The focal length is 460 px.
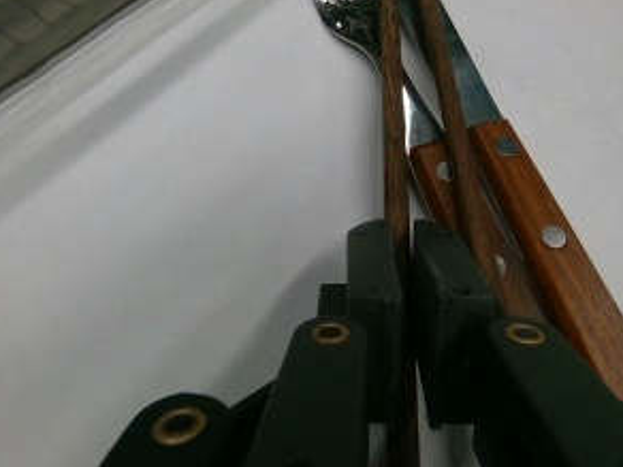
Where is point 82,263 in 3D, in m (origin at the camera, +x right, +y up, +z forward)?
(-0.056, -0.007, 0.120)

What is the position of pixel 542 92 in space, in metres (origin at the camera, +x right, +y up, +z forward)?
(0.072, 0.044, 0.136)

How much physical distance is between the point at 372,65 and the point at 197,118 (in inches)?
2.19

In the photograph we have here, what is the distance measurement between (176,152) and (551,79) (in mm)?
116

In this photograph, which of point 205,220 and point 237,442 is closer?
point 237,442

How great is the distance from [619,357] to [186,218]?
0.355 feet

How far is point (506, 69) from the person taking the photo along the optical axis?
0.14 meters

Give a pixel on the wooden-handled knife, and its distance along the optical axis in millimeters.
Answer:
(534, 224), 108 millimeters

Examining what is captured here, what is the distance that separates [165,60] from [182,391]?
0.10 metres

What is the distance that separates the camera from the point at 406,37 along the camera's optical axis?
14.5cm

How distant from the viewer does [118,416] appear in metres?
0.10

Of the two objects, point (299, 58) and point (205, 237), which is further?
point (299, 58)

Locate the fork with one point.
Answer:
[359,15]

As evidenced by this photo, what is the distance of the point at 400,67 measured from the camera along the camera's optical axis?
133 millimetres

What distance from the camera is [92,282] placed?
0.388ft

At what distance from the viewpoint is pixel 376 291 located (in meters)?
0.08

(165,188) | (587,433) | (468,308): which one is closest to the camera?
(587,433)

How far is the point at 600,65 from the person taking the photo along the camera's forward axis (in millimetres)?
140

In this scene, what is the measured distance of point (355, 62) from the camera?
0.14m
